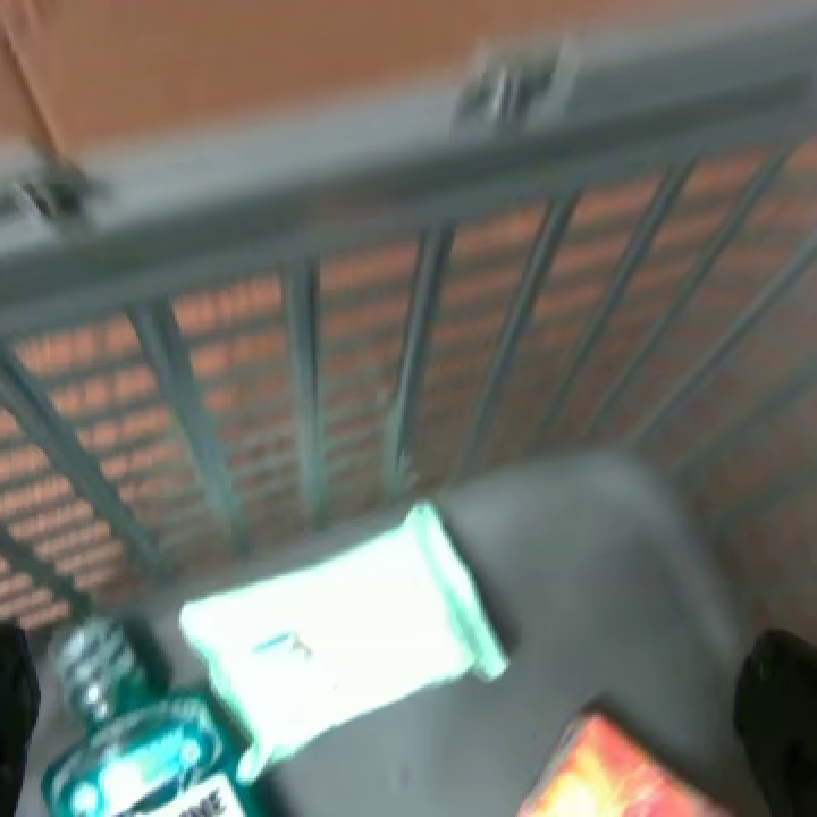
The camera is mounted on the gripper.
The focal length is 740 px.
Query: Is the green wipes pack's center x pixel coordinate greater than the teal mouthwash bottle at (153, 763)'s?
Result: yes
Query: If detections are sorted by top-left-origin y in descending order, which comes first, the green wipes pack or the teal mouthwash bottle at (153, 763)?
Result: the teal mouthwash bottle
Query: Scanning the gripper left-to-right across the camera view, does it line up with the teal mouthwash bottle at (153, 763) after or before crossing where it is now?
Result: before
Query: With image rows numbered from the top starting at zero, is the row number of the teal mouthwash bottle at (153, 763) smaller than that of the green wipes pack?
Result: no
